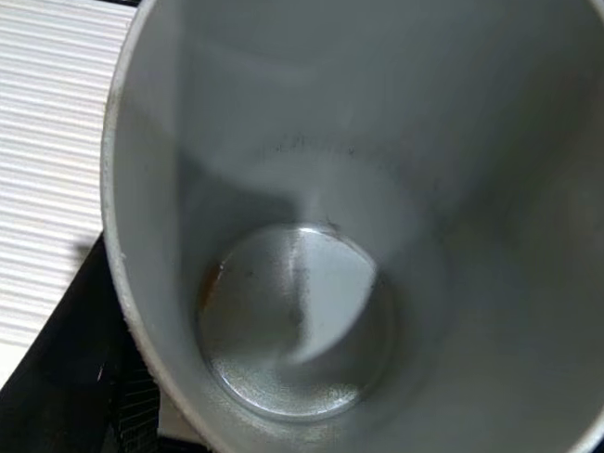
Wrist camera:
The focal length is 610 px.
[request] For this image, determine the depth of the cup at (337, 171).
[reply] The cup at (337, 171) sits 151 mm from the camera.
[request] the depth at the point at (591, 83)?
[reply] The range from the camera to the point at (591, 83) is 87 mm.
[request] Depth reading at the point at (426, 339)?
[reply] The distance from the camera to the point at (426, 339) is 141 mm.
